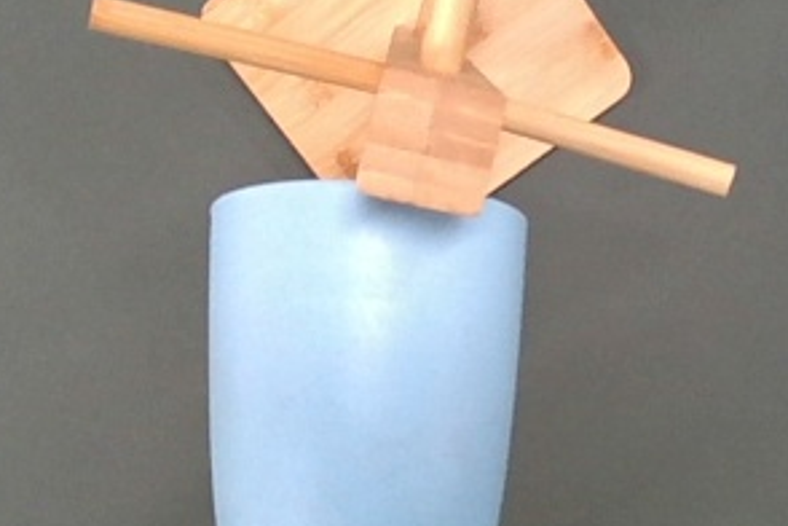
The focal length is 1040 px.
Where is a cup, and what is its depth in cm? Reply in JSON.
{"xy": [365, 318], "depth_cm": 22.0}
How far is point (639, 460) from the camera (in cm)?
58.4
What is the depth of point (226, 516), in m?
0.24
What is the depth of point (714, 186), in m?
0.29
